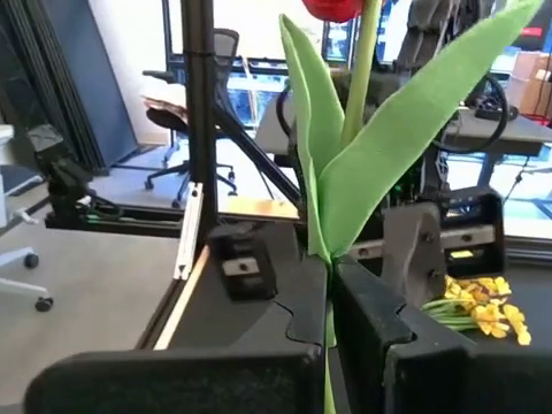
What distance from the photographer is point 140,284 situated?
1794 mm

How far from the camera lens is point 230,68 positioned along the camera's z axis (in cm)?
260.8

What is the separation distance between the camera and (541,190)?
3.16 m

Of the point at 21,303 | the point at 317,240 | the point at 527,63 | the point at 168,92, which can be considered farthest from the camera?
the point at 168,92

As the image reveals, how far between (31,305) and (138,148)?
1995 millimetres

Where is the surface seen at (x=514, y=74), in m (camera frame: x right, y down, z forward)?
(1.425, -0.794, 2.135)

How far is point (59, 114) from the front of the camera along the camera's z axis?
2.75m

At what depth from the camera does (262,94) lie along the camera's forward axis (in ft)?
9.89

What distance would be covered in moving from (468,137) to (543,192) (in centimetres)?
291.8

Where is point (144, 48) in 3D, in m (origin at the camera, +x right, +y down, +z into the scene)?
(-1.057, -1.278, 3.102)

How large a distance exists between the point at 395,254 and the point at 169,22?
3.25 meters

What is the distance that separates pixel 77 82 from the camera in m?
2.73

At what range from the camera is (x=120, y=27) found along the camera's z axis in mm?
3036

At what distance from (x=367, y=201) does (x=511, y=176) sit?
147.32 inches

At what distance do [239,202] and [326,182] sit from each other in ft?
2.15

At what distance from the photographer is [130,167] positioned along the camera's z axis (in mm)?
3005

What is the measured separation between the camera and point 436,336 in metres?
0.06

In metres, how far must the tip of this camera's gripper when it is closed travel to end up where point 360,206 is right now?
0.02

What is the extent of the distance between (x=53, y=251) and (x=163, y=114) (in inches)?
40.55

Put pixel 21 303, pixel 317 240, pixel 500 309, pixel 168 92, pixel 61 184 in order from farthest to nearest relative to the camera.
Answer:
pixel 168 92 > pixel 21 303 > pixel 61 184 > pixel 500 309 > pixel 317 240

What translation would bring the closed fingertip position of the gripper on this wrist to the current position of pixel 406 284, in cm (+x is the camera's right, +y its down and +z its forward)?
(4.7, 2.0, 7.4)

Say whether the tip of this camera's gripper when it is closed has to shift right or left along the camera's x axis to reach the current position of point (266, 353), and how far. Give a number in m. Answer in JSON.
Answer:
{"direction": "left", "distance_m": 0.019}

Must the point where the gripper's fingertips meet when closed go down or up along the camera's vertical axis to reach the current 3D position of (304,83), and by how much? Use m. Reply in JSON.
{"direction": "up", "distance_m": 0.059}

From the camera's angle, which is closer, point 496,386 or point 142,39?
point 496,386

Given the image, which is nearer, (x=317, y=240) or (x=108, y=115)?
(x=317, y=240)

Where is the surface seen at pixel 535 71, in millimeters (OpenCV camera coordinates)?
(1410, -736, 1935)

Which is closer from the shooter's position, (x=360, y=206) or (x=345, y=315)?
(x=345, y=315)
